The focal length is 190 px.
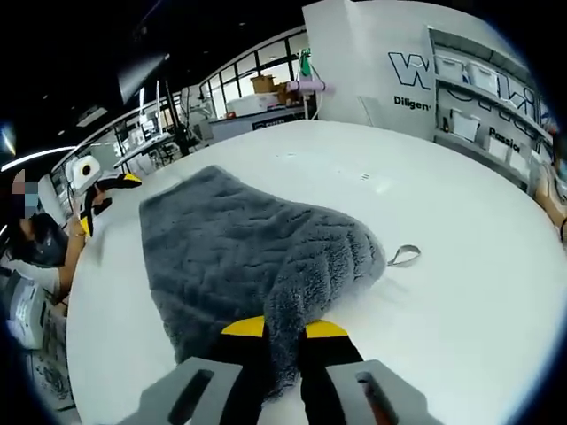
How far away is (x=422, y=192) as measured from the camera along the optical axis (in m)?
0.253

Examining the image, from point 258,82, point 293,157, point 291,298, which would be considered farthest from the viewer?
point 258,82

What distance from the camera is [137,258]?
0.698ft

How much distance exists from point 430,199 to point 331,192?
0.171 meters

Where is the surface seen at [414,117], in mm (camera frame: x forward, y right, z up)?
(1555, 1558, 1332)

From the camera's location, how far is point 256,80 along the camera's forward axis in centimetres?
206.1

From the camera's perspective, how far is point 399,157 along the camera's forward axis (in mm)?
386

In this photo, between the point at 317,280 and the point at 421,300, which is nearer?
the point at 317,280

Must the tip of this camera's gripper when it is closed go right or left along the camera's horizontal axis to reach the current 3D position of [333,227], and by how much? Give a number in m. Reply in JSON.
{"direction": "right", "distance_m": 0.021}

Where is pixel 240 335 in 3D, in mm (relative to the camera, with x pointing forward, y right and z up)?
(79, -22, -53)

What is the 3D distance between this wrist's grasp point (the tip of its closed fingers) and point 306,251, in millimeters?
43

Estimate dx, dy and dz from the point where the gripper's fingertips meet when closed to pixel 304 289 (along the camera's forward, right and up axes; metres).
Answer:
(-0.033, -0.001, 0.022)

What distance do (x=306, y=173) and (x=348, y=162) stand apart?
110 mm

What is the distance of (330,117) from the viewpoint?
2146 millimetres

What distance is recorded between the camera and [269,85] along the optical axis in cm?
208.9

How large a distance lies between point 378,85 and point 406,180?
7.459 feet

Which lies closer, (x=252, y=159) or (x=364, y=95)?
(x=252, y=159)

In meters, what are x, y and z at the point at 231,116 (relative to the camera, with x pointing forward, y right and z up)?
(2.081, -0.705, 1.469)

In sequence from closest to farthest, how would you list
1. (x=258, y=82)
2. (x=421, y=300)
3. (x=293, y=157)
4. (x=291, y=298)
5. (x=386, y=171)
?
(x=291, y=298) → (x=421, y=300) → (x=386, y=171) → (x=293, y=157) → (x=258, y=82)

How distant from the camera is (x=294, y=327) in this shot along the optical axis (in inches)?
3.37

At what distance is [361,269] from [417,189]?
0.260 m

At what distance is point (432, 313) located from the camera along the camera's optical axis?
0.112 meters

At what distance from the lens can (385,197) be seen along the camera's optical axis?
0.822 feet

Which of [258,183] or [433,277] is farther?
[258,183]

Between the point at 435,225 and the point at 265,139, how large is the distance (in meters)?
0.613

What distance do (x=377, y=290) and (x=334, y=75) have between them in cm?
260.5

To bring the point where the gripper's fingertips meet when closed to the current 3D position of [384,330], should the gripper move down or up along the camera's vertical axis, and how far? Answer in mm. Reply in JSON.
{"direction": "down", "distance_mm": 25}
